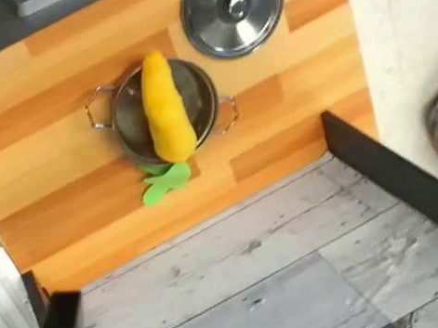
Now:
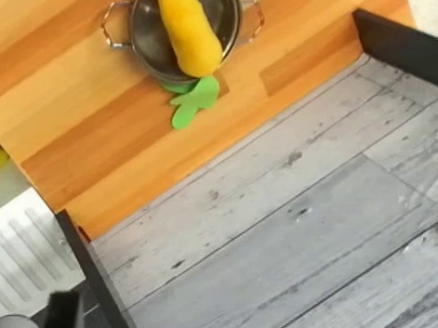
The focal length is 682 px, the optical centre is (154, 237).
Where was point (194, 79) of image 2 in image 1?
[168, 163]
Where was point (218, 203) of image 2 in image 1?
[178, 281]
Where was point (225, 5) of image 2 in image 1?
[203, 100]
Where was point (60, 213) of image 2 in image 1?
[26, 273]
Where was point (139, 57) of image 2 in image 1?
[118, 137]
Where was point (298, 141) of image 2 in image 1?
[259, 230]
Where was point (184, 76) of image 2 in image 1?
[159, 160]
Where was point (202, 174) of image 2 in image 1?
[166, 248]
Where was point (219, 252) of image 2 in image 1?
out of view
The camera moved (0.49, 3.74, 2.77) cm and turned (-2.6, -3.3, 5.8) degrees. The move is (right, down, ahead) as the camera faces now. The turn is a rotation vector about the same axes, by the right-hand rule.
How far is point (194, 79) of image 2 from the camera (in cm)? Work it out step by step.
Match in image 1: (168, 163)
Lens distortion: small
Corrected for the turn = (168, 163) rotated by (2.6, 3.3, -5.8) degrees = (198, 128)
Parallax in y = 128 - 79 = 49 px
Pixels from centre = 128 - 237 = -109 px
Depth = (focal length * move down - pixels from centre * move ahead) / parallax = (682 * 3.74 - (-109) * 2.77) / 49 = (2550.68 - (-301.93)) / 49 = 2852.61 / 49 = 58.2 cm
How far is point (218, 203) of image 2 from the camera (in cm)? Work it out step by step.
Match in image 1: (178, 281)
Lens distortion: small
Corrected for the turn = (178, 281) rotated by (2.6, 3.3, -5.8) degrees = (220, 246)
Parallax in y = 246 - 203 = 43 px
Pixels from centre = 246 - 237 = 9 px
Depth = (focal length * move down - pixels from centre * move ahead) / parallax = (682 * 3.74 - 9 * 2.77) / 43 = (2550.68 - 24.93) / 43 = 2525.75 / 43 = 58.7 cm
